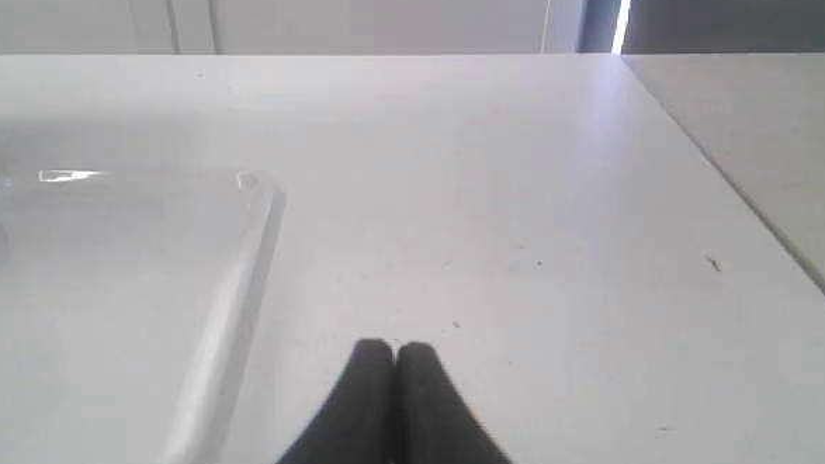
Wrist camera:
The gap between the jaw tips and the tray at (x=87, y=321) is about 30.7 cm.
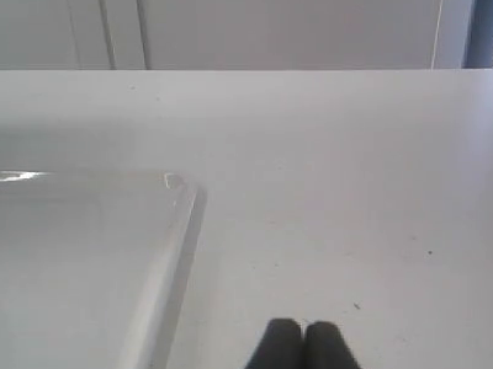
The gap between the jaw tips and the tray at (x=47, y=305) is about 30.1 cm.
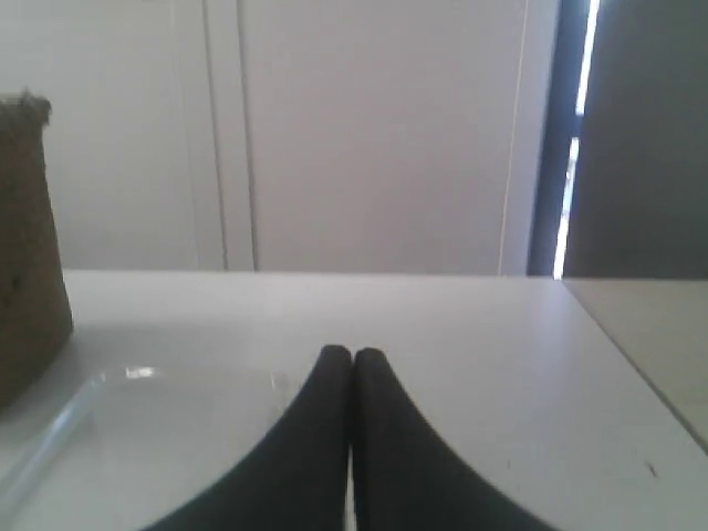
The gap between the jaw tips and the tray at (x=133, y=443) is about 38.5 cm.
